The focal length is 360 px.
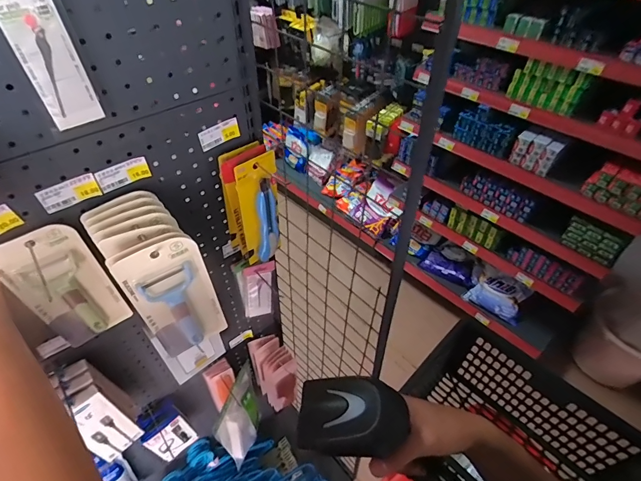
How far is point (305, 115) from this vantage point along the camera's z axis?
2.14 m

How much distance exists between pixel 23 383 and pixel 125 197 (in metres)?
0.24

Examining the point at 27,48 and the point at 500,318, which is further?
the point at 500,318

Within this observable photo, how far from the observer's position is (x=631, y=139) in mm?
961

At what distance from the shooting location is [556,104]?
1.09m

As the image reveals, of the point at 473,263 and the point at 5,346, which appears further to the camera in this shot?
the point at 473,263

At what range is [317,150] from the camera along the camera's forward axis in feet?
7.58

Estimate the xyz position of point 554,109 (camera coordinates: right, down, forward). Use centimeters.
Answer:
(71.3, -39.9, 110.0)

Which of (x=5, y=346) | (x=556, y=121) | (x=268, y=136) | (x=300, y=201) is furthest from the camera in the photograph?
(x=268, y=136)

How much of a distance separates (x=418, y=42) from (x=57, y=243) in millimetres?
1602

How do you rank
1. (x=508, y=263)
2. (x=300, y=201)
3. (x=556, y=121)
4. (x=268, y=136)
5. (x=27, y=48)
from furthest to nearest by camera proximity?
1. (x=268, y=136)
2. (x=300, y=201)
3. (x=508, y=263)
4. (x=556, y=121)
5. (x=27, y=48)

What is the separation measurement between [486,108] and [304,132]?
122.6 cm

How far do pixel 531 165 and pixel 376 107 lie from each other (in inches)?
37.33

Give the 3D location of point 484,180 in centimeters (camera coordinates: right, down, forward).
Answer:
(60.3, -22.2, 132.5)

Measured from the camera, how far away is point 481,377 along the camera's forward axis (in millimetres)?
1039

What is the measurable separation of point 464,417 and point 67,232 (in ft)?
1.60

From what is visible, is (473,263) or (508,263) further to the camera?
(473,263)

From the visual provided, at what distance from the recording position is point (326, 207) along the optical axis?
2.16 meters

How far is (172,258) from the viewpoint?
40.7 centimetres

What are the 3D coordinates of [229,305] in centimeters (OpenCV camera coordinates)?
(-19.3, 13.7, 76.3)

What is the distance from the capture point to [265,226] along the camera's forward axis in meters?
0.58

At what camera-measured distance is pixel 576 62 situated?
1.00 metres

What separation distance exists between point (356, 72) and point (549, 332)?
149.3 centimetres
